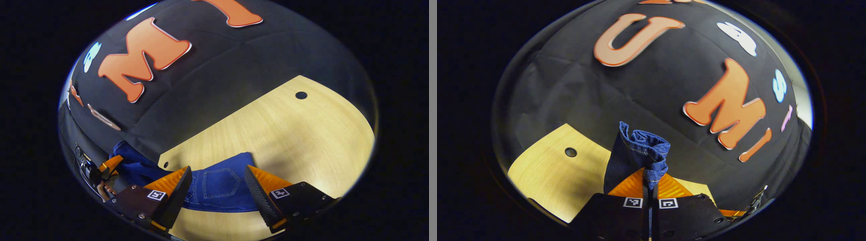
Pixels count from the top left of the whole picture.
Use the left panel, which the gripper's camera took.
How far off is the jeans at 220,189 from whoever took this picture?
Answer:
The distance between the lens and the jeans at 220,189 is 249mm.
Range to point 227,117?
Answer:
From where the picture was taken, point 227,117 is about 530mm away.
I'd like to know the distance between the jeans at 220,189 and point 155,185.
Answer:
Between the jeans at 220,189 and point 155,185, the distance is 230mm.
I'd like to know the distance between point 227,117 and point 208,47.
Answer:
The distance of point 227,117 from point 208,47 is about 374mm.
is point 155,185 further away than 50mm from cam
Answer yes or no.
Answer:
yes
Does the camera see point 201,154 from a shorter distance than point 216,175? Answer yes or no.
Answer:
no
